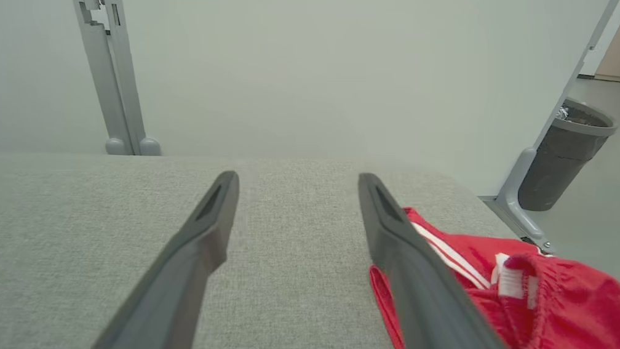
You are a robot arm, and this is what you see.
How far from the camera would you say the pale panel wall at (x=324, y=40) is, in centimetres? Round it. 57 centimetres
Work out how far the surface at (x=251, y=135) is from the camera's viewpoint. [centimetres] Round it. 66 centimetres
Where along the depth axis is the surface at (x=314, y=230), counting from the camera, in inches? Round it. 11 inches
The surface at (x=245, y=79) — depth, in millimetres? 585 millimetres
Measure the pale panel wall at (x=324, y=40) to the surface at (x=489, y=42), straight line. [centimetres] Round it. 35 centimetres
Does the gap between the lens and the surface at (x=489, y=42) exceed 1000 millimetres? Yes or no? no
